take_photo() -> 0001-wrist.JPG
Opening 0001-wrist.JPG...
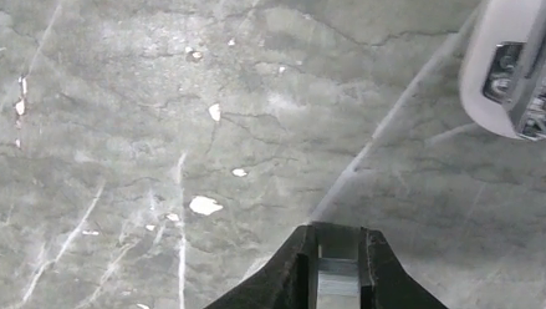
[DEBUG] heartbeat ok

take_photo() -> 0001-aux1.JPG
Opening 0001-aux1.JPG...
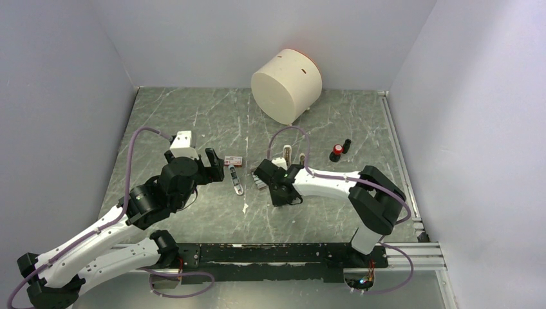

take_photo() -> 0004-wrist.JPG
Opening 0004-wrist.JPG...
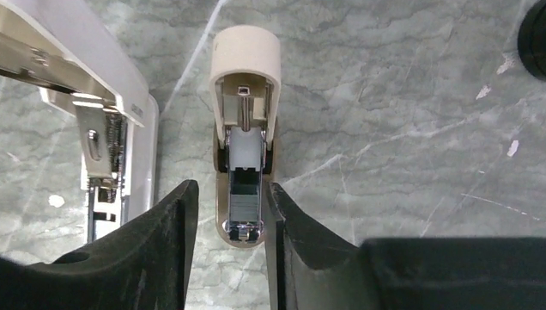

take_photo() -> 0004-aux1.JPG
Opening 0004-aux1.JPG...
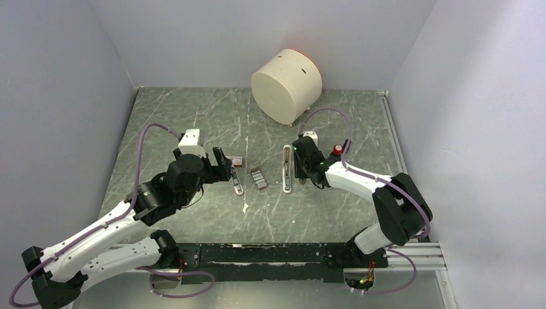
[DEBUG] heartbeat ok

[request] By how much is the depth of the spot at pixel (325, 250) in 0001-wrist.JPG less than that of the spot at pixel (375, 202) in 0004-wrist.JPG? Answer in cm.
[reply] 3.6 cm
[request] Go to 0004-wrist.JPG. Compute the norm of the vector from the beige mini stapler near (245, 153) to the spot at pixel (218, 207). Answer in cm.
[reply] Around 3.6 cm
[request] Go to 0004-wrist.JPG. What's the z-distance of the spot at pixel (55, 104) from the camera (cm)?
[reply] Around 12.4 cm
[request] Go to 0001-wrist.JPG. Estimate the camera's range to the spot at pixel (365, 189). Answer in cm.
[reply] Around 14.4 cm
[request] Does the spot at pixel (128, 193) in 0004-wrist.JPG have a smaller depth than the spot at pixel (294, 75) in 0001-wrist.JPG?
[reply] No
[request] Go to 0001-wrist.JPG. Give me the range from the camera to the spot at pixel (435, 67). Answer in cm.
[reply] Around 12.4 cm
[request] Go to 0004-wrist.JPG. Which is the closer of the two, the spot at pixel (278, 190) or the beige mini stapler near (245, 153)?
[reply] The spot at pixel (278, 190)
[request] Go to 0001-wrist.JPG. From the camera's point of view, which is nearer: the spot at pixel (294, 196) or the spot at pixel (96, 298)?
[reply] The spot at pixel (294, 196)
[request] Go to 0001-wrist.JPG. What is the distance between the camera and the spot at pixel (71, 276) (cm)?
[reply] Around 17.5 cm
